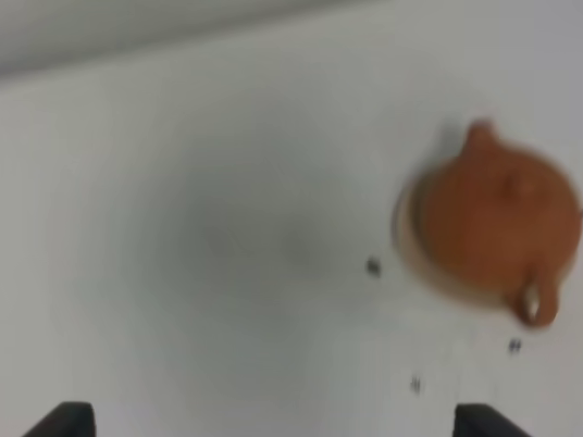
The real-world width of the teapot at [499, 217] is close to 3.7 in.
